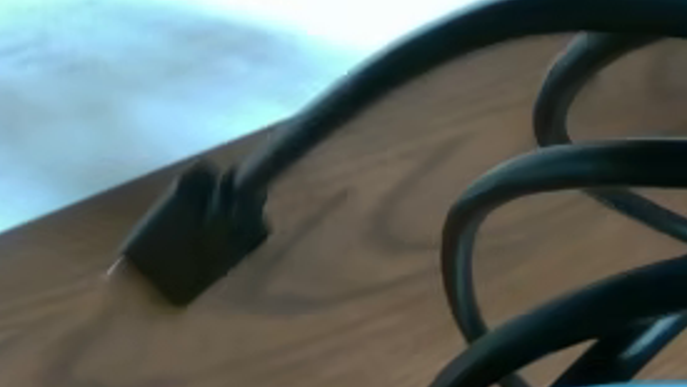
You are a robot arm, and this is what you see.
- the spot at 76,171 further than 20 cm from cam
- Yep
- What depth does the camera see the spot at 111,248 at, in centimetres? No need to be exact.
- Close to 51 cm.
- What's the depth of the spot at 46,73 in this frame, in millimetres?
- I'd say 423 mm.
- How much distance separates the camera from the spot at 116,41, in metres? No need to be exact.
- It's 0.43 m away.
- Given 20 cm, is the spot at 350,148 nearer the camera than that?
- Nope
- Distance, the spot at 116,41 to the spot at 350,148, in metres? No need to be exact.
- Close to 0.18 m.
